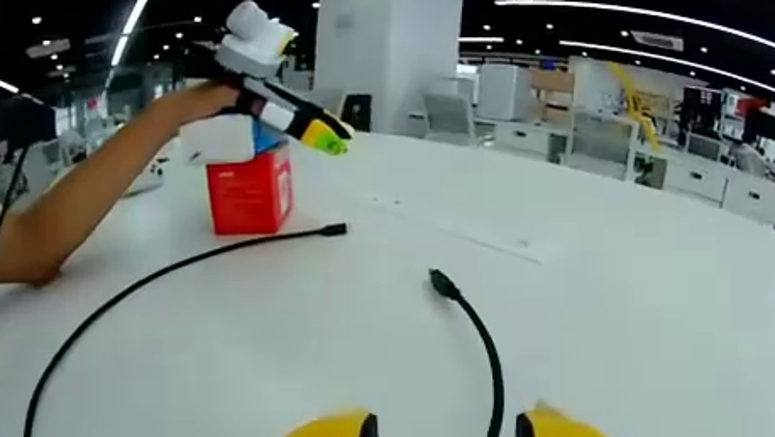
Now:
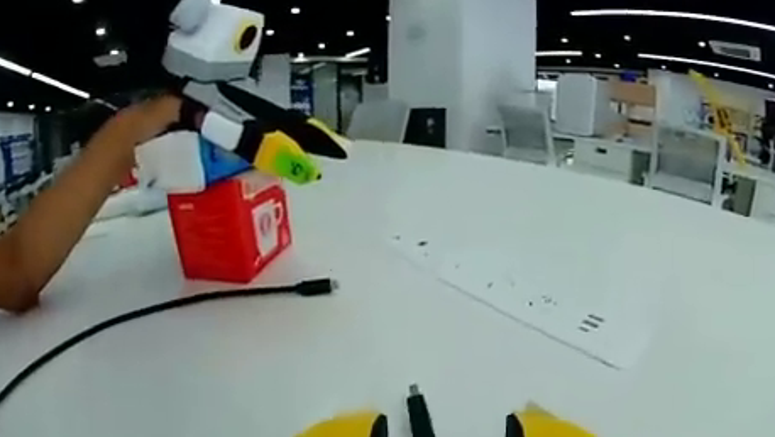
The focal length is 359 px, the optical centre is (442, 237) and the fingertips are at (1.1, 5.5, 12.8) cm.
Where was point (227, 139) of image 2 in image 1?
[281, 122]
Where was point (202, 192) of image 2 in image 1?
[248, 161]
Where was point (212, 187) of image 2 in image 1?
[256, 157]
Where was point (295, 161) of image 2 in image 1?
[331, 139]
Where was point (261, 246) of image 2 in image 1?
[282, 204]
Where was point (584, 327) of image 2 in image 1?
[528, 265]
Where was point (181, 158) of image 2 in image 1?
[232, 135]
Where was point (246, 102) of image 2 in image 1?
[282, 94]
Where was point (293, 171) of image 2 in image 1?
[329, 146]
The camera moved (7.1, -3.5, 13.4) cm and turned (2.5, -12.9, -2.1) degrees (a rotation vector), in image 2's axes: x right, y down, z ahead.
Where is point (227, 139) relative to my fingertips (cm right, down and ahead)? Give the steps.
Same point in image 1: (281, 122)
Lens distortion: too large to triangulate
Depth ≈ 21.2 cm
Right of the camera ≈ -15.0 cm
Down from the camera ≈ -6.9 cm
Offset = (right, down, depth) − fingertips = (-15.0, -6.9, 21.2) − (1.1, 5.5, 12.8) = (-16.1, -12.4, 8.4) cm
If I closed now, would that point be between the fingertips? no
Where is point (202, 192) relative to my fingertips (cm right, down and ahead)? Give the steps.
Same point in image 1: (248, 161)
Lens distortion: too large to triangulate
Depth ≈ 25.2 cm
Right of the camera ≈ -20.2 cm
Down from the camera ≈ -3.9 cm
Offset = (right, down, depth) − fingertips = (-20.2, -3.9, 25.2) − (1.1, 5.5, 12.8) = (-21.3, -9.4, 12.4) cm
If I closed now, would that point be between the fingertips? no
